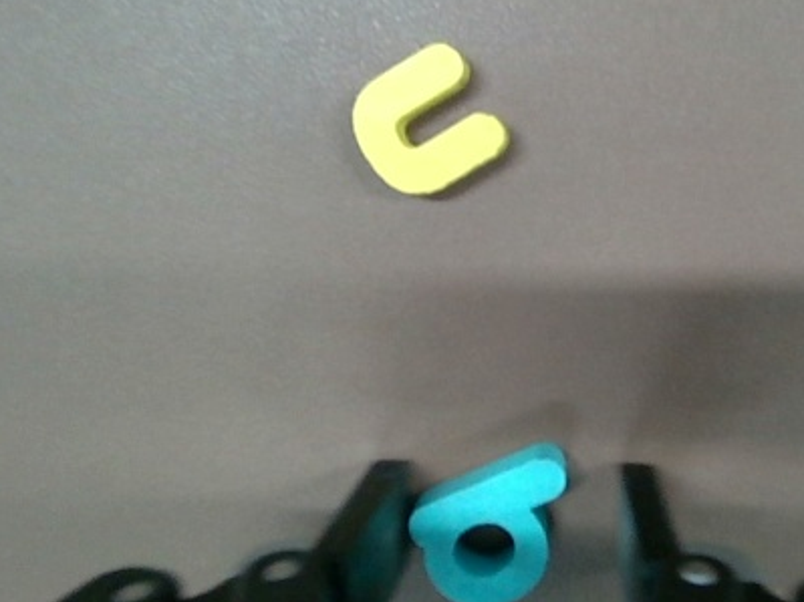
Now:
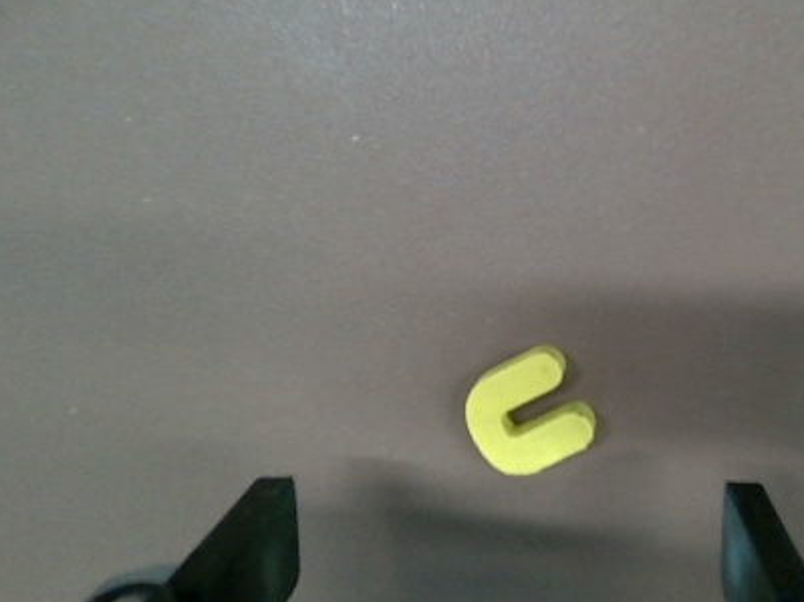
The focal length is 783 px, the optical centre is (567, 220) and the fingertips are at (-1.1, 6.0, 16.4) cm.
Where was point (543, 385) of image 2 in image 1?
[443, 82]
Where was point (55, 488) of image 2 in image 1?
out of view
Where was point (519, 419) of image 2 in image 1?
[416, 133]
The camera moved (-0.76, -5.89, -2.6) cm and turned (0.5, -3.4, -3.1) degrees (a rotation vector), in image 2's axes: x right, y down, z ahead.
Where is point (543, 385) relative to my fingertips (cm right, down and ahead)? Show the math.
Same point in image 1: (443, 82)
Lens distortion: small
Corrected for the turn = (443, 82) rotated by (-0.5, 3.4, 3.1) degrees = (498, 85)
Disparity in y = 85 - 385 = -300 px
Pixels from centre = 85 - 220 = -135 px
Depth = (focal length × move down - pixels from centre × move ahead) / disparity = (783 × (-5.89) - (-135) × (-2.6)) / (-300) = (-4611.87 - 351) / (-300) = -4962.87 / (-300) = 16.5 cm
Right of the camera = (x - centre x) × depth / focal length = (543 - 567) × 16.5 / 783 = -0.5 cm
Down from the camera = (y - centre y) × depth / focal length = (385 - 220) × 16.5 / 783 = 3.5 cm
From the fingertips = (right, down, depth) - fingertips = (-0.5, 3.5, 16.5) - (-1.1, 6.0, 16.4) = (0.6, -2.5, 0.1) cm
Between the fingers? no
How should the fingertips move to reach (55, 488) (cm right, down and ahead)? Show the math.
Same point in image 1: out of view, so can't triangulate
Depth by eye ≈ 18.1 cm
Right of the camera ≈ -12.0 cm
Down from the camera ≈ 6.3 cm
From the fingertips = (right, down, depth) - fingertips = (-12.0, 6.3, 18.1) - (-1.1, 6.0, 16.4) = (-10.9, 0.3, 1.7) cm
Between the fingers? no
